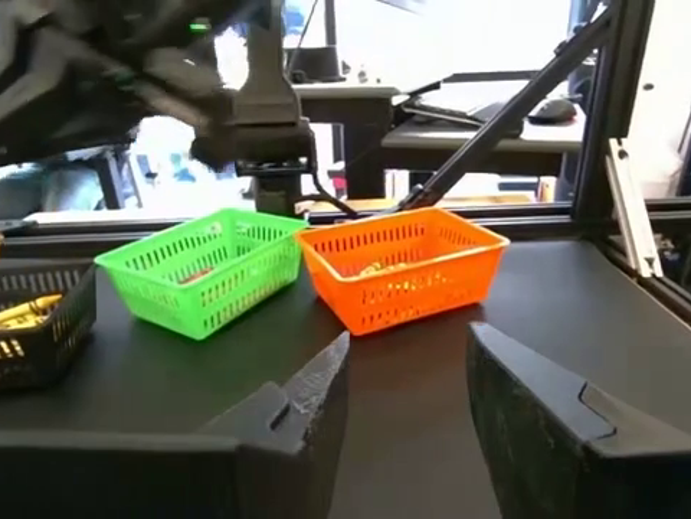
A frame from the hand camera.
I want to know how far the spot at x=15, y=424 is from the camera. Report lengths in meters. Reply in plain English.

I'd estimate 0.290 meters.

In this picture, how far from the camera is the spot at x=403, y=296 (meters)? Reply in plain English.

I'd say 0.353 meters.

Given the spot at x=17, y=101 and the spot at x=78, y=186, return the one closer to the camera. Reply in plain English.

The spot at x=17, y=101 sits closer.

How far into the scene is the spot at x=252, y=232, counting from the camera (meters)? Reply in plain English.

Depth: 0.480 meters.

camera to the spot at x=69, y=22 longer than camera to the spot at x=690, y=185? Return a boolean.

false

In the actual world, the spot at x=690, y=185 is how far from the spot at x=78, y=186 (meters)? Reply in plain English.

That's roughly 3.221 meters.

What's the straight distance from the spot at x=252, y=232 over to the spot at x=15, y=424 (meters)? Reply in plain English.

Roughly 0.256 meters in a straight line.

